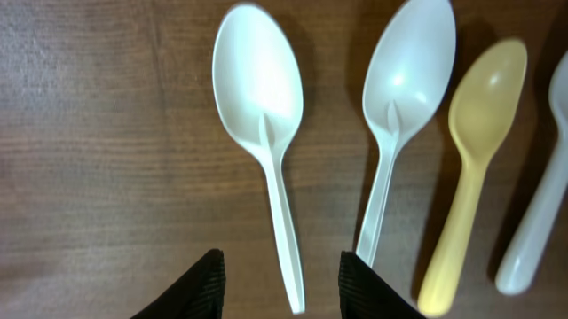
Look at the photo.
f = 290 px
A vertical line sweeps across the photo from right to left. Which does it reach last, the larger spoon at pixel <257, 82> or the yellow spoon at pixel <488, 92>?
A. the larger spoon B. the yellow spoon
A
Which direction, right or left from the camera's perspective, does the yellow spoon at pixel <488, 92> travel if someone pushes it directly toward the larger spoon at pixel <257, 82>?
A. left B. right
A
